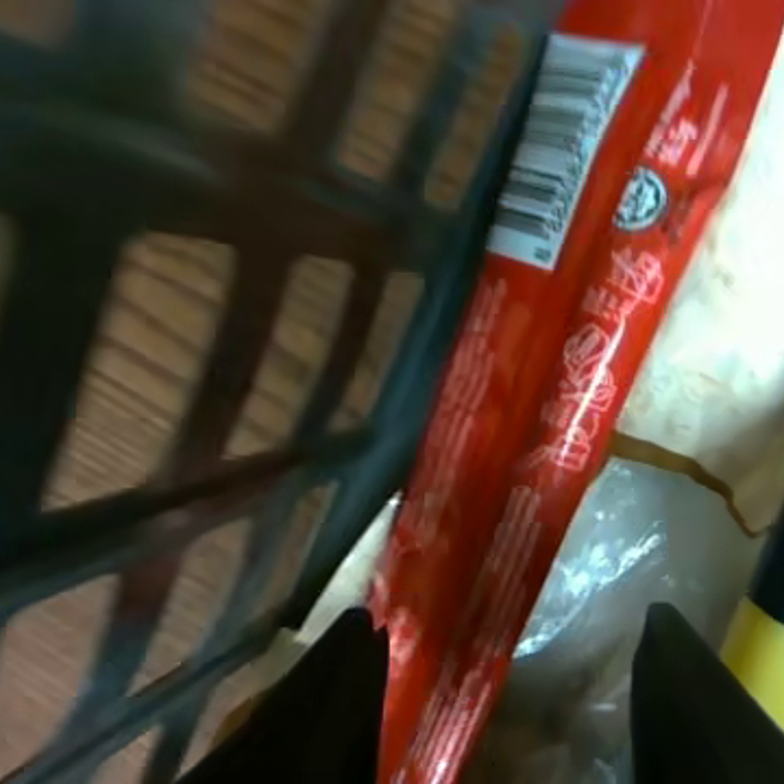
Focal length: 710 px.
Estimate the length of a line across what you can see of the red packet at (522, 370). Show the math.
Real span ≈ 2.5 cm
Opposite edges: (456, 348), (621, 403)
Span in the image = sqrt((621 - 456)^2 + (403 - 348)^2) = 174 px
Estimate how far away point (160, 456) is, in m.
0.069
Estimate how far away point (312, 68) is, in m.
0.063
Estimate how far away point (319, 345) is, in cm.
8.6
